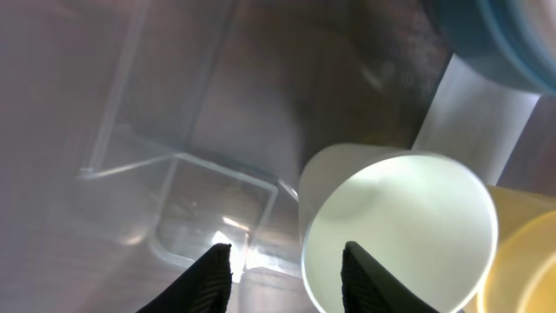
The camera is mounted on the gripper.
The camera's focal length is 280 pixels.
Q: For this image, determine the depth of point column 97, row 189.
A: About 0.18 metres.
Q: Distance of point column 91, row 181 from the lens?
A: About 0.18 metres.
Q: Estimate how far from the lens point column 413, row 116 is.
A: About 0.19 metres.
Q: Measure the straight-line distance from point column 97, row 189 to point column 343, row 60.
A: About 0.18 metres.
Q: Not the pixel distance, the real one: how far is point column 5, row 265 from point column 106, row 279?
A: About 0.07 metres.
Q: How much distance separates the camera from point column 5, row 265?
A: About 0.19 metres.
